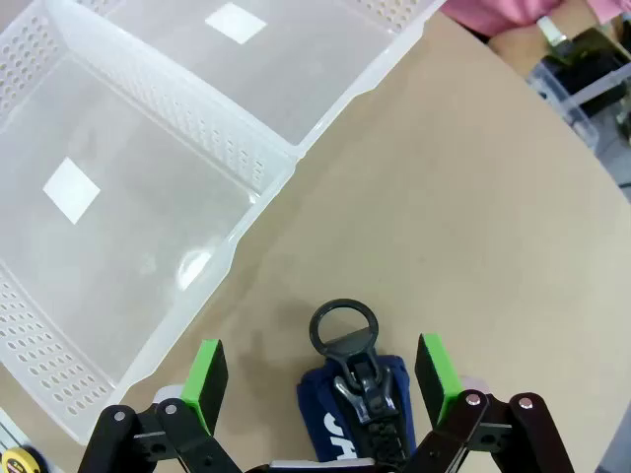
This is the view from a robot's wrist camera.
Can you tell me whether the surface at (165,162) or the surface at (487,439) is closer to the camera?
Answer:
The surface at (487,439) is in front.
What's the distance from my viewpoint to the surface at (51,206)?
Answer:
The depth is 23.8 cm.
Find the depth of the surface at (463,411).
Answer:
I'd estimate 8.7 cm.
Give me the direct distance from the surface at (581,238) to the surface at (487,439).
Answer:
~33.3 cm
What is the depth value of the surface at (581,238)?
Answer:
I'd estimate 31.3 cm.
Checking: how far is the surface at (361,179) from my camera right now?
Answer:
Somewhere near 28.2 cm.
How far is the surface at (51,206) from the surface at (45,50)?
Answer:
I'd say 15.6 cm.
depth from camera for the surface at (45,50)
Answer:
About 23.2 cm.
